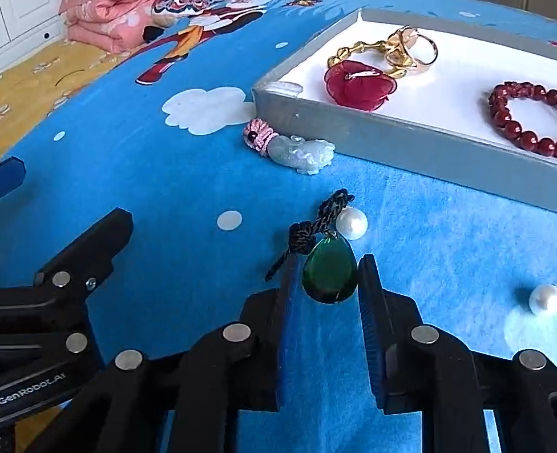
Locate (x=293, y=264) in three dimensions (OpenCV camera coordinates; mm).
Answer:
(5, 12, 115)

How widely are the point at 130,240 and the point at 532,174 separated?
0.652ft

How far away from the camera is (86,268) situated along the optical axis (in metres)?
0.118

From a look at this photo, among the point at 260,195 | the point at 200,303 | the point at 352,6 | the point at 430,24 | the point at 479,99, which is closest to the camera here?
the point at 200,303

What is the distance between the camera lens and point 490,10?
0.327 metres

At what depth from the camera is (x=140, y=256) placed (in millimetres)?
166

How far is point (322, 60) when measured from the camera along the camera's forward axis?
0.241 metres

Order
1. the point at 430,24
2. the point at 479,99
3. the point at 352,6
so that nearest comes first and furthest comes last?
the point at 479,99 < the point at 430,24 < the point at 352,6

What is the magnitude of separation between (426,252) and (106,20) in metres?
1.117

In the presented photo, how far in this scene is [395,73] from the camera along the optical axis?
22.3 centimetres

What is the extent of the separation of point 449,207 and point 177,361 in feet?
0.443

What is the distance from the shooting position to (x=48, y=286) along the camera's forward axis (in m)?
0.101

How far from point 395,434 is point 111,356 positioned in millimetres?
115

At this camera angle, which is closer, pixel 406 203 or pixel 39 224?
pixel 406 203

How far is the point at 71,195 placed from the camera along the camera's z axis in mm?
207

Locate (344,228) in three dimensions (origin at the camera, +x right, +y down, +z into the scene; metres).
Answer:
(0.028, 0.001, 0.147)

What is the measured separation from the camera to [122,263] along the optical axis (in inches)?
6.49

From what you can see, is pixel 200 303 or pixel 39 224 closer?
pixel 200 303

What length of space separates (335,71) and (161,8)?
66.5 centimetres

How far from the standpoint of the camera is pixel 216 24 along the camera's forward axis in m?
0.371

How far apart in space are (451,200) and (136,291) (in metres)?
0.155

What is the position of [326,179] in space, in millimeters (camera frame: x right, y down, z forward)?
(24, -24, 178)

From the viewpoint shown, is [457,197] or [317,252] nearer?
[317,252]
